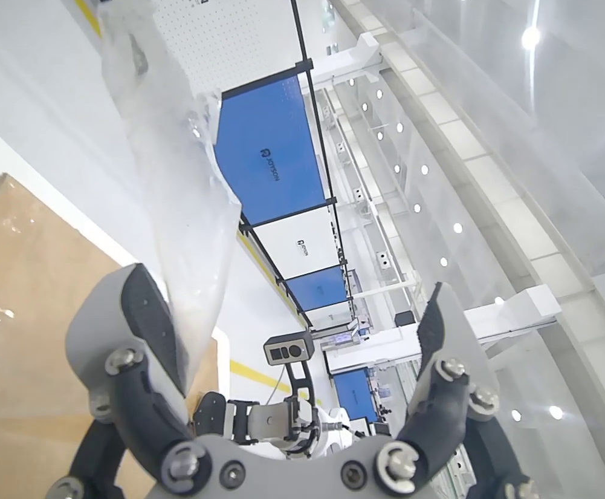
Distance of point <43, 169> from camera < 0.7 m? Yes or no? no
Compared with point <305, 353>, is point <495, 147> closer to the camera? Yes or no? no
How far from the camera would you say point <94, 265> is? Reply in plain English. The depth is 0.23 m.
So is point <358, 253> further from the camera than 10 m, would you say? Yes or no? no
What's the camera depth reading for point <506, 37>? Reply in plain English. About 4.28 m.
